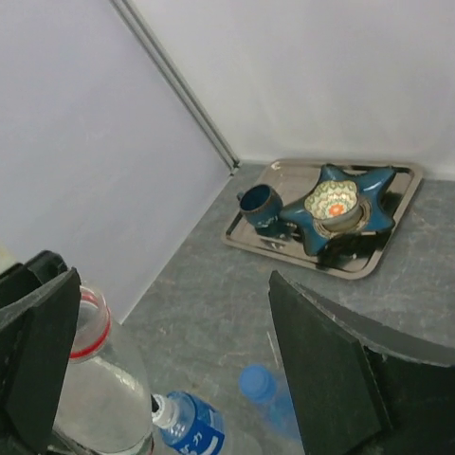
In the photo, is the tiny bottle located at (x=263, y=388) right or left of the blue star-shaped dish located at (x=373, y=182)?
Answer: left
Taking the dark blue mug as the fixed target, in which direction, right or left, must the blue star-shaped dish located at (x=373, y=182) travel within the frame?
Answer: left
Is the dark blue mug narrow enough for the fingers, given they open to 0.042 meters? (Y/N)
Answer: N
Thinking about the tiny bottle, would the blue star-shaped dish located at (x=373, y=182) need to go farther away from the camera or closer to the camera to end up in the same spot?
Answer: closer
